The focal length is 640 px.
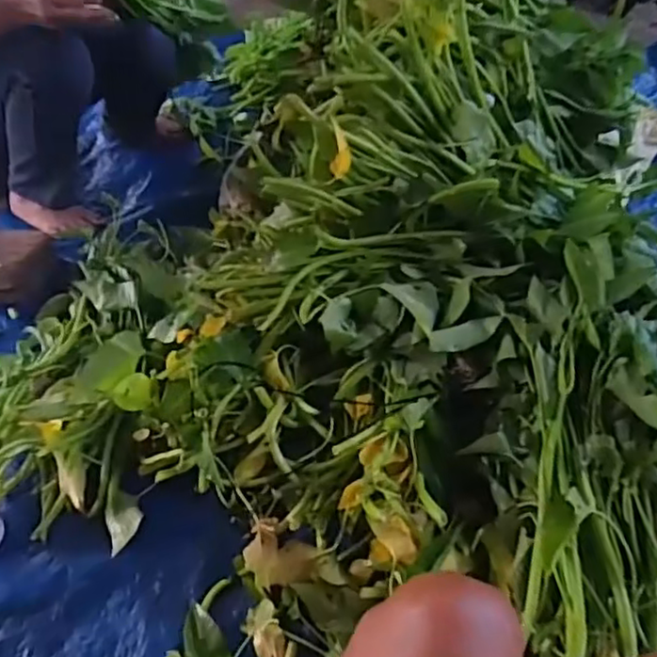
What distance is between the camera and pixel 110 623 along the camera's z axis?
2.857 ft

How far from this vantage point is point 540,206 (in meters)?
1.009

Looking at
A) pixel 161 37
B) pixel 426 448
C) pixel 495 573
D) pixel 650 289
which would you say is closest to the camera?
pixel 495 573

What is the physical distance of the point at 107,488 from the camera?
964 millimetres

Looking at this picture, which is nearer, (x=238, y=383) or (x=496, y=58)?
(x=238, y=383)

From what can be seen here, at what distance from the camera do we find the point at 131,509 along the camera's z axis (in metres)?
0.949

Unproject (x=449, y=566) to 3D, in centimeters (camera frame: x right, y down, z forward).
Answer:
(14.6, 28.8, 76.8)

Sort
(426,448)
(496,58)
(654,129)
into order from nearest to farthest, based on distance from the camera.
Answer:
1. (426,448)
2. (496,58)
3. (654,129)

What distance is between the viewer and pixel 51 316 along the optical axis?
1192 millimetres

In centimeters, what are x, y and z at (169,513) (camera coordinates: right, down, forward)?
(-23.5, 27.5, 94.5)

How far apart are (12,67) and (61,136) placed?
6.33 inches

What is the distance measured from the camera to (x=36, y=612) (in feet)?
2.860

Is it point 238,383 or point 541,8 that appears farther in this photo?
point 541,8

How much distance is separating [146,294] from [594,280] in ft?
2.355

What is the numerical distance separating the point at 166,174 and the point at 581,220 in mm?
1030

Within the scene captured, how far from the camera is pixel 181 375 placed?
90.4 centimetres

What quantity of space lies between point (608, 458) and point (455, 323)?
27.8cm

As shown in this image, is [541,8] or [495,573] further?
[541,8]

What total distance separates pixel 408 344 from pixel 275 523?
1.019ft

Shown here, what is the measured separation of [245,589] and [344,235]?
541mm

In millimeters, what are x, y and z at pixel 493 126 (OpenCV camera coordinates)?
(261, -318, 1033)

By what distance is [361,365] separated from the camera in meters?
0.947

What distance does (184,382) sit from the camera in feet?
2.956
